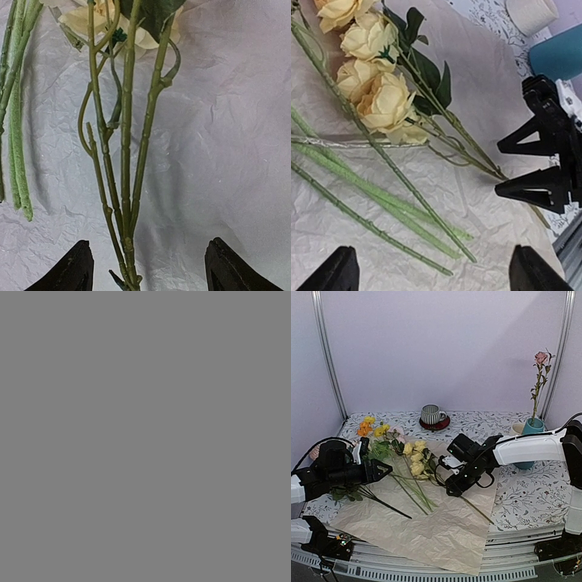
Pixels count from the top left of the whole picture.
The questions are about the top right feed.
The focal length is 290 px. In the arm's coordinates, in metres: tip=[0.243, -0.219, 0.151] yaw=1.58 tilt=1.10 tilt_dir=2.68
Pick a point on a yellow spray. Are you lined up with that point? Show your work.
Yellow spray: pixel (368, 58)
Going straight down, the gripper lands at: (310, 248)
Offset right in the image ≈ 0.012 m
Offset up in the image ≈ 0.152 m
Image right, in the arm's axes = (cos(yaw), sin(yaw)) = (cos(1.58), sin(1.58)) = (-0.009, 1.000)
Image up, in the arm's axes = (-sin(yaw), cos(yaw)) = (-1.000, -0.009)
Move = offset right × image right + offset up × image up = 0.012 × (-0.009, 1.000) + 0.152 × (-1.000, -0.009) = (-0.152, 0.011) m
Target = tip + move = (0.243, -0.219) + (-0.152, 0.011) = (0.091, -0.208) m
Length of the move = √((-0.152)² + 0.011²) = 0.152 m
Lined up (within 0.02 m)? 0.152 ≥ 0.02, so no
